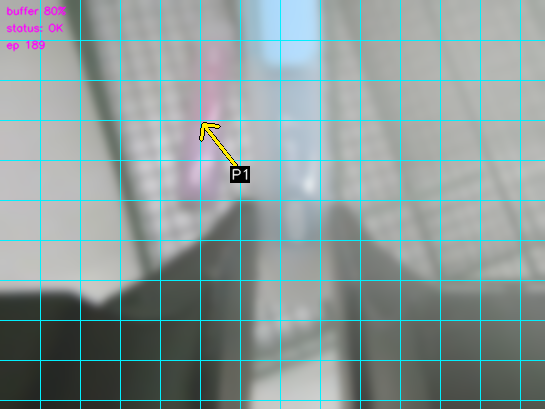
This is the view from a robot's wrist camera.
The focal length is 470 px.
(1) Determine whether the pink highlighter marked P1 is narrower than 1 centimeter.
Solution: no
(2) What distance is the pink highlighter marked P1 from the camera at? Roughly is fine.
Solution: 28 centimeters
